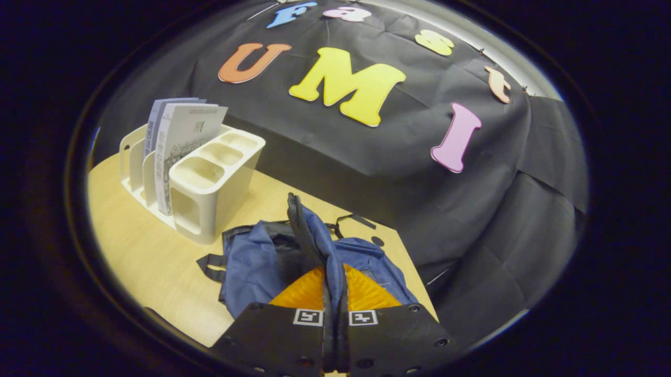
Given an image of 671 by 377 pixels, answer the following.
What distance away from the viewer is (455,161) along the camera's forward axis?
1.622 feet

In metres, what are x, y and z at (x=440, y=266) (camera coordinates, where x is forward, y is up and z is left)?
(0.687, -0.349, -0.542)

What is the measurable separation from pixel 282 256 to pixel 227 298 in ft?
0.458

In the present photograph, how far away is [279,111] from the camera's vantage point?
1.695 ft

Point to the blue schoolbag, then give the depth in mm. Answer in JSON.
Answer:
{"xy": [262, 262], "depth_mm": 261}

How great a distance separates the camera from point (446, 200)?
588 mm

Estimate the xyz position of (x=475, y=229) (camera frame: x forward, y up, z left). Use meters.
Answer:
(0.591, -0.132, -0.671)

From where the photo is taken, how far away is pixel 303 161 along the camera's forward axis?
591 mm

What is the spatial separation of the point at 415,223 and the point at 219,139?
75.2 centimetres

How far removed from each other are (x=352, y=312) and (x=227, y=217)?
0.350 m

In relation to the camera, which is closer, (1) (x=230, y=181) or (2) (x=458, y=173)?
(1) (x=230, y=181)

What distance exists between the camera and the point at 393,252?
55.4cm

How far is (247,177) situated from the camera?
1.218 feet

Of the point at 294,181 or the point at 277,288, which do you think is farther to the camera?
the point at 294,181

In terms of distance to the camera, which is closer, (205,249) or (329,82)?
(205,249)

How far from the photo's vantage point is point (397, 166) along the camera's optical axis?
558 mm

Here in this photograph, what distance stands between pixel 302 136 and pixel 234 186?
1.157 ft

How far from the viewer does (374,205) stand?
0.653 metres
